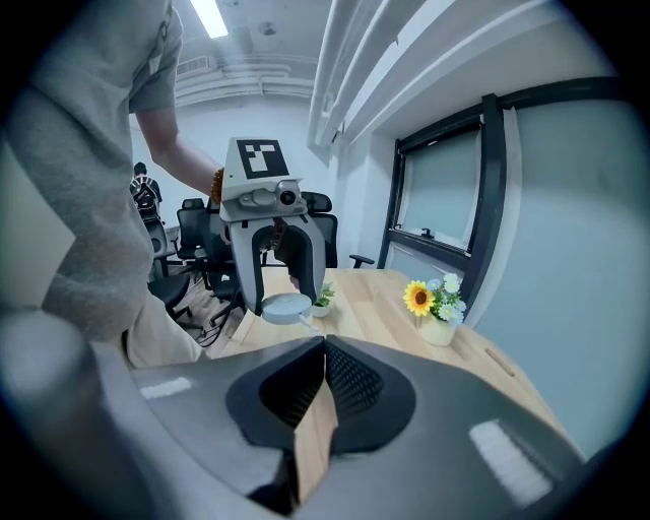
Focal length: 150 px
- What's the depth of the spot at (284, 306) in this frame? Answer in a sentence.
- The distance between the camera and the spot at (284, 306) comes out to 14.0 centimetres.
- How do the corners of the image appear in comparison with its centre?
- Dark and heavily vignetted.
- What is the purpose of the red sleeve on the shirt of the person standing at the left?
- The sleeve of that person's shirt is grey, not red.
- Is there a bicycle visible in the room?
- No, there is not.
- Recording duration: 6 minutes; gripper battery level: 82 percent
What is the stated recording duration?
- 6 minutes.
